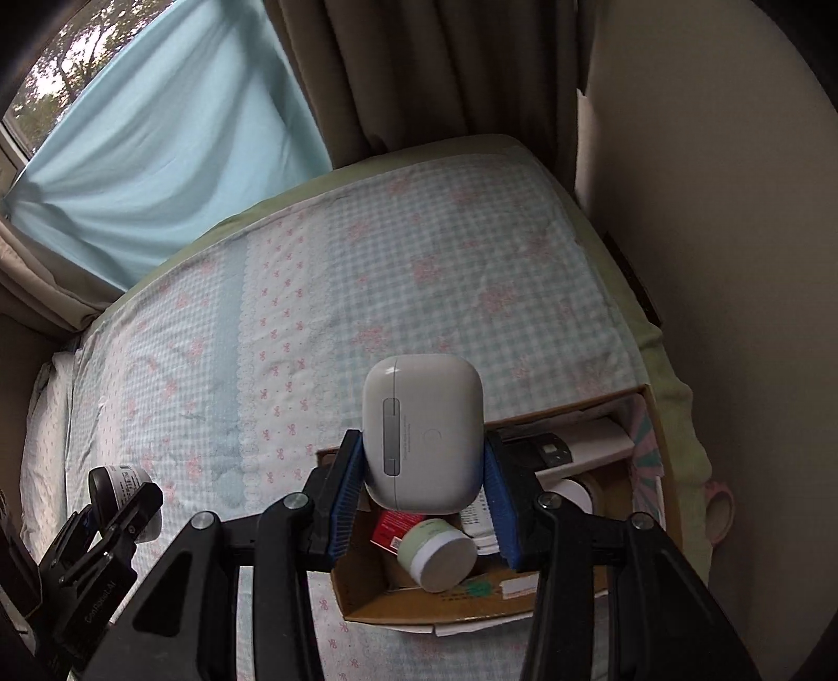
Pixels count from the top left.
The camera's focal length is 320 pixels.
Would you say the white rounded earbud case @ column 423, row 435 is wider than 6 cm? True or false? false
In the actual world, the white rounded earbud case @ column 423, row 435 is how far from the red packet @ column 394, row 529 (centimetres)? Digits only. 24.3
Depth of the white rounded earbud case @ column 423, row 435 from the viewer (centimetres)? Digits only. 10.2
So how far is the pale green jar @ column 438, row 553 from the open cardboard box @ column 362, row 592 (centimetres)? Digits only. 9.6
